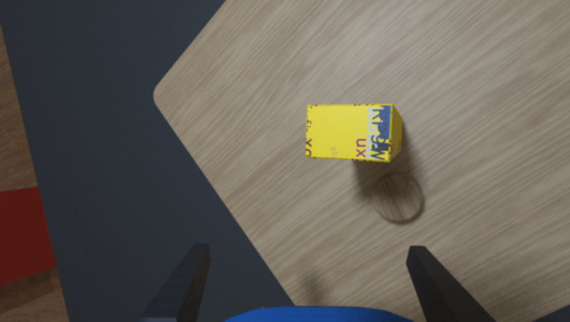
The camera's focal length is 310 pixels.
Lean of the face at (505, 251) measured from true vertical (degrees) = 90°
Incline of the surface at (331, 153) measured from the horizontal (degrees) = 0°
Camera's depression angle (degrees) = 67°
